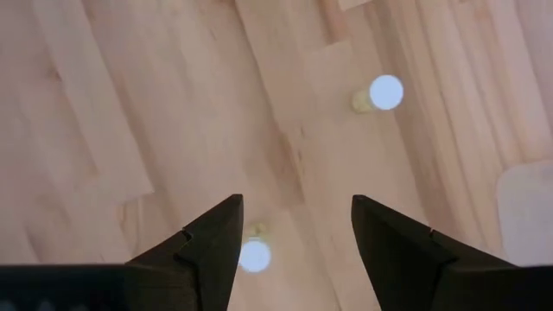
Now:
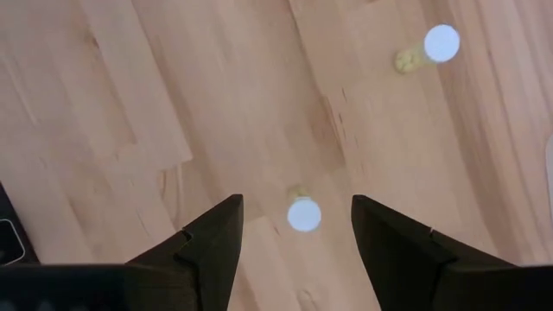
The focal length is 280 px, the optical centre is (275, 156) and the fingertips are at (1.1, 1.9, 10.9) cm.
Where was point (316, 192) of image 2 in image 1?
[275, 227]
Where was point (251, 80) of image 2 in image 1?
[211, 116]
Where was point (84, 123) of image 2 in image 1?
[46, 156]
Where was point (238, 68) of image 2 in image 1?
[199, 104]
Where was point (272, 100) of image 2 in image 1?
[232, 136]
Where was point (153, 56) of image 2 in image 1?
[115, 90]
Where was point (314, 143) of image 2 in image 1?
[273, 180]
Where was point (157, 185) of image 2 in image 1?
[117, 217]
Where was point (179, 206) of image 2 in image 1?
[138, 237]
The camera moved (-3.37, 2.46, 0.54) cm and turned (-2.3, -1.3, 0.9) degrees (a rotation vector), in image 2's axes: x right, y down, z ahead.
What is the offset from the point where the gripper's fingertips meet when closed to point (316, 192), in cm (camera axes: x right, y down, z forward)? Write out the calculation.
In image 1: (275, 227)
Lens distortion: small
With the camera's turn undone = (275, 227) rotated by (2.3, 1.3, -0.9) degrees = (282, 215)
Disparity in x = 282 - 316 = -34 px
Pixels from centre = 282 - 275 = 7 px
Depth = (focal length * move right - pixels from centre * move ahead) / disparity = (280 * (-3.37) - 7 * 0.54) / (-34) = (-943.6 - 3.78) / (-34) = -947.38 / (-34) = 27.9 cm
Right of the camera = (x - centre x) * depth / focal length = (316 - 275) * 27.9 / 280 = 4.1 cm
Down from the camera = (y - centre y) * depth / focal length = (192 - 156) * 27.9 / 280 = 3.6 cm
From the fingertips = (right, down, depth) - fingertips = (4.1, 3.6, 27.9) - (1.1, 1.9, 10.9) = (3.0, 1.7, 17.0) cm
Between the fingers? no
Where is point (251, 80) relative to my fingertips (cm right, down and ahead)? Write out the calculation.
In image 1: (211, 116)
Lens distortion: small
With the camera's turn undone = (211, 116) rotated by (2.3, 1.3, -0.9) degrees = (217, 106)
Disparity in x = 217 - 251 = -34 px
Pixels from centre = 217 - 275 = -58 px
Depth = (focal length * move right - pixels from centre * move ahead) / disparity = (280 * (-3.37) - (-58) * 0.54) / (-34) = (-943.6 - (-31.32)) / (-34) = -912.28 / (-34) = 26.8 cm
Right of the camera = (x - centre x) * depth / focal length = (251 - 275) * 26.8 / 280 = -2.3 cm
Down from the camera = (y - centre y) * depth / focal length = (80 - 156) * 26.8 / 280 = -7.3 cm
From the fingertips = (right, down, depth) - fingertips = (-2.3, -7.3, 26.8) - (1.1, 1.9, 10.9) = (-3.4, -9.2, 15.9) cm
Between the fingers? no
